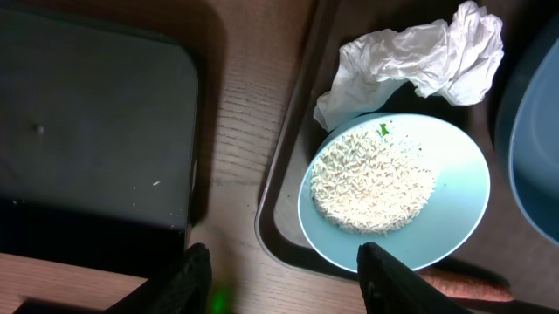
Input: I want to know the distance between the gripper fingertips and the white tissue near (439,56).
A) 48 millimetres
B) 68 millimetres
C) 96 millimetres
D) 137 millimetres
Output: D
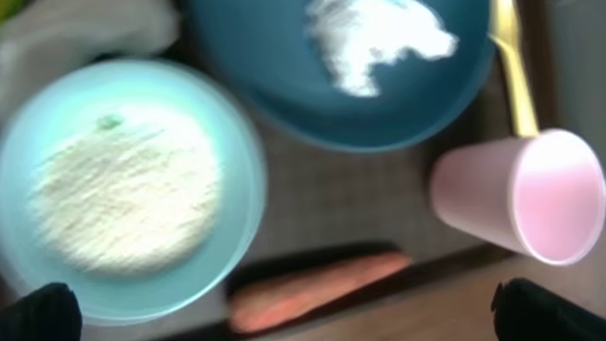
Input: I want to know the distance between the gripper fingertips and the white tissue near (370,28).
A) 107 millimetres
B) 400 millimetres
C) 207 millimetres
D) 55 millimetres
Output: C
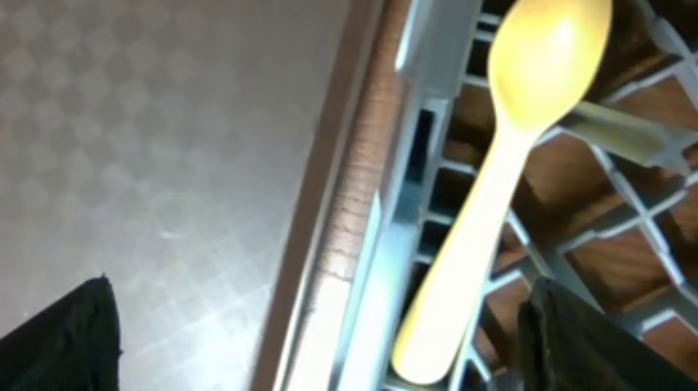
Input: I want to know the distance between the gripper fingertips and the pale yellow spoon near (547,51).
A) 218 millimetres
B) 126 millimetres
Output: B
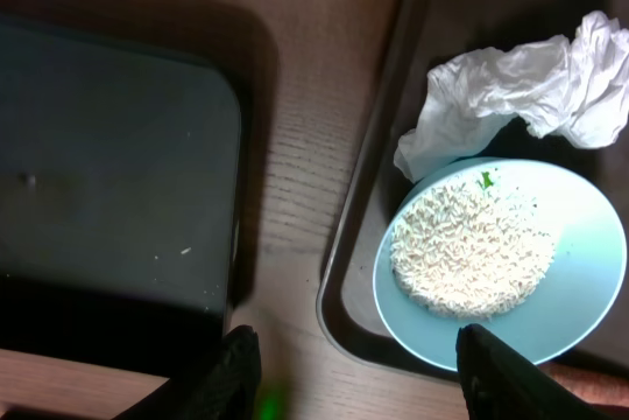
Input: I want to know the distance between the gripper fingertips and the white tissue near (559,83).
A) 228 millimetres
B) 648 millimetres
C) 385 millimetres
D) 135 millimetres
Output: D
